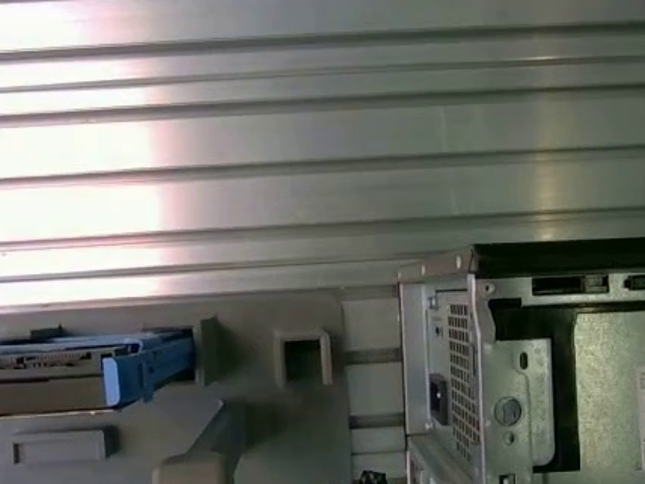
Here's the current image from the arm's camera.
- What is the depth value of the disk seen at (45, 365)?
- 21.0 cm.
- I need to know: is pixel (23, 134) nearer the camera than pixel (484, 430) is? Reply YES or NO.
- NO.
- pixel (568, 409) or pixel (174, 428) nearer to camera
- Pixel (568, 409).
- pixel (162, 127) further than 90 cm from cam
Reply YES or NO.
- NO.
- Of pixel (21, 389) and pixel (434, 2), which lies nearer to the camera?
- Pixel (21, 389).
